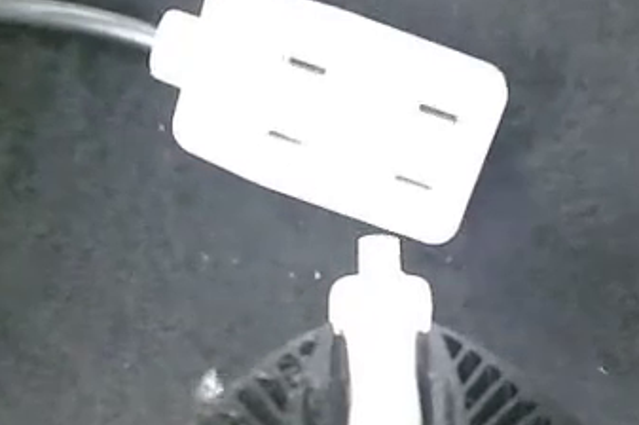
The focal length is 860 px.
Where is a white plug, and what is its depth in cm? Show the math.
Location: (346, 112)
Opposite edges: (153, 43), (483, 163)
Apparent size = sqrt((483 - 153)^2 + (163 - 43)^2) = 351 px
Actual size: about 5.8 cm
Depth = focal length * actual size / apparent size = 860 * 5.8 / 351 = 14.2 cm
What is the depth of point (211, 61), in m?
0.134
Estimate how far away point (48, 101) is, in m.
0.152
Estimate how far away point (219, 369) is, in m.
0.171
